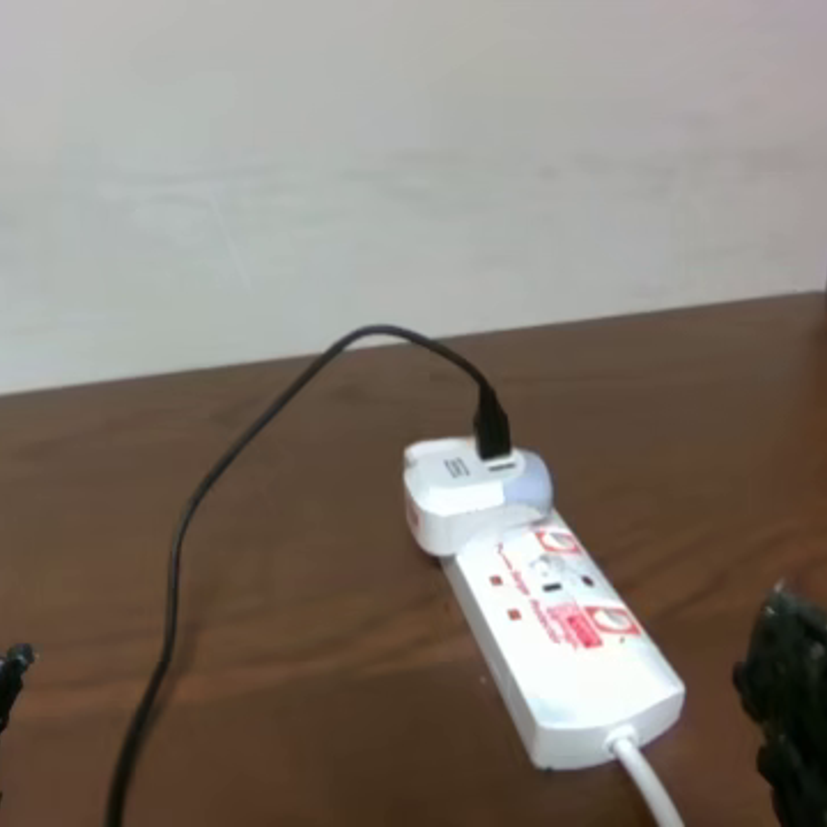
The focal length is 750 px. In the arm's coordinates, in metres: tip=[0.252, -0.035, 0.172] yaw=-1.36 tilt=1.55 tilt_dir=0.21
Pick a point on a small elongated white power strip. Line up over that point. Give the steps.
Small elongated white power strip: pixel (589, 681)
Going straight down, the gripper lands: below the image
Error right in the image ≈ 0.082 m
Error up in the image ≈ 0.140 m
Image right, in the arm's axes = (cos(yaw), sin(yaw)) = (cos(-1.36), sin(-1.36)) = (0.209, -0.978)
Image up, in the arm's axes = (-sin(yaw), cos(yaw)) = (0.978, 0.209)
Move = error right × image right + error up × image up = 0.082 × (0.209, -0.978) + 0.140 × (0.978, 0.209) = (0.154, -0.051) m
Goal = tip + move = (0.252, -0.035) + (0.154, -0.051) = (0.406, -0.086) m
Distance to move = √(0.154² + (-0.051)²) = 0.162 m
Lined up before moving (within 0.02 m)? 0.162 ≥ 0.02, so no
